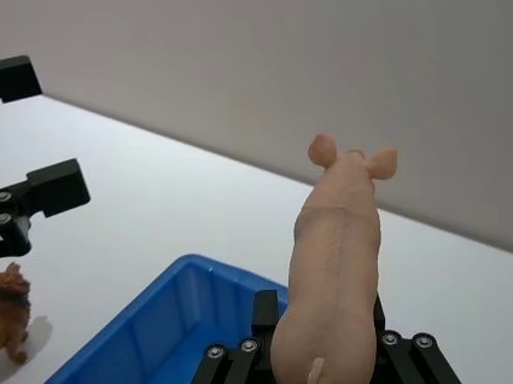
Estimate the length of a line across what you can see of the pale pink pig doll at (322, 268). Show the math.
True span ≈ 2.7 cm
Opposite edges: (291, 262), (376, 279)
Span in the image = √((376 − 291)² + (279 − 262)²) = 87 px
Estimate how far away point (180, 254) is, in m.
0.470
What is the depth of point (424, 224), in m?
0.532
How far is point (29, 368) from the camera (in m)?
0.367
